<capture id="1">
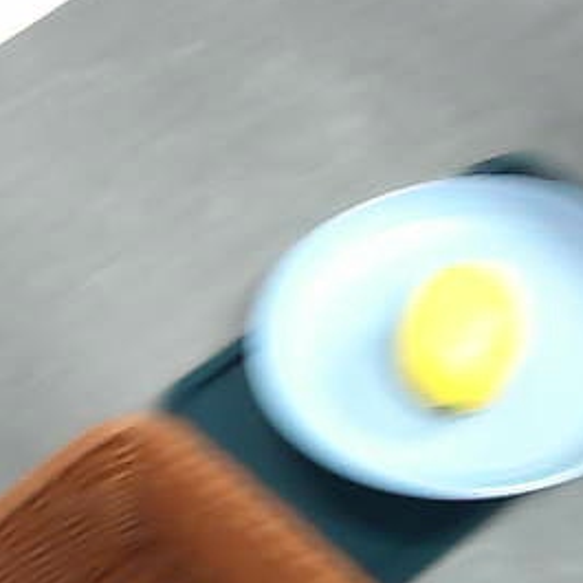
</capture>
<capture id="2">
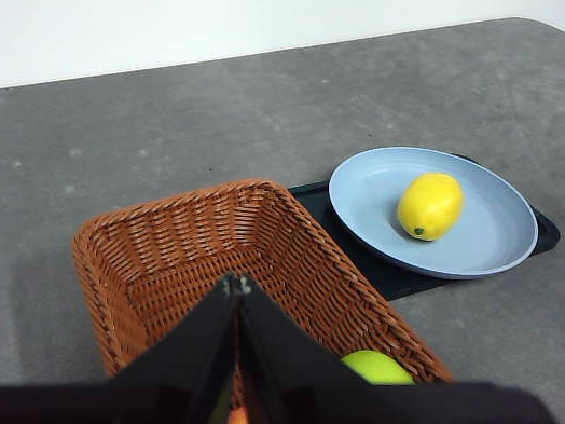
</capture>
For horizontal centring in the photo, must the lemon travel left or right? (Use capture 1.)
left
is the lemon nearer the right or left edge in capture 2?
right
